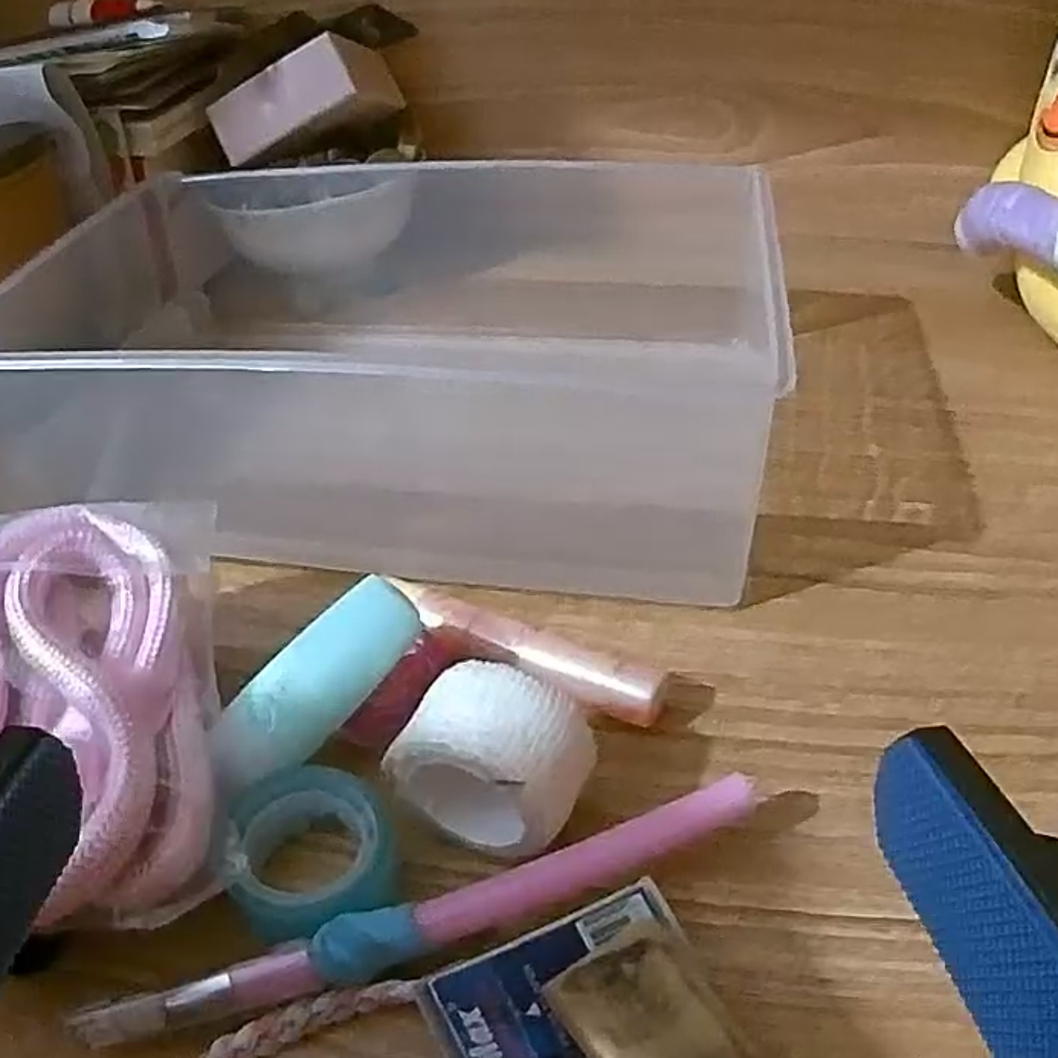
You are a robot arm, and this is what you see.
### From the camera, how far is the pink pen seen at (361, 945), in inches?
Maybe 6.3 in.

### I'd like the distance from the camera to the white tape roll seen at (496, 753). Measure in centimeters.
It's 17.7 cm away.

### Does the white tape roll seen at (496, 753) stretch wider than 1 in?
Yes.

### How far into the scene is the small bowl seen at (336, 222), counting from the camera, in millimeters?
I'd say 371 mm.

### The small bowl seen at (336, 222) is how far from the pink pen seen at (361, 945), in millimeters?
Around 286 mm.

